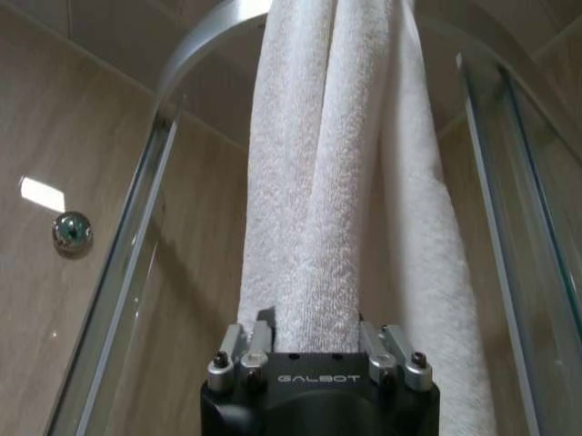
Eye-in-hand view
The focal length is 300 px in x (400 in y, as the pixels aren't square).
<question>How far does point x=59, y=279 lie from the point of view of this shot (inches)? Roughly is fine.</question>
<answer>31</answer>
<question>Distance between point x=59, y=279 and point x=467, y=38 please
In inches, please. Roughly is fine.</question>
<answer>39</answer>
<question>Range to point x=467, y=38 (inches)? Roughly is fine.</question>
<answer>18</answer>
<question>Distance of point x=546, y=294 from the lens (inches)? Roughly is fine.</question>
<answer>14</answer>
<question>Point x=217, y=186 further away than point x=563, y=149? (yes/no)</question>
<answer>yes</answer>
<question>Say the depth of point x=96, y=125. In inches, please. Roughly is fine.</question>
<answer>37</answer>
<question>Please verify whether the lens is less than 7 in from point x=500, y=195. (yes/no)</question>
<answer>no</answer>
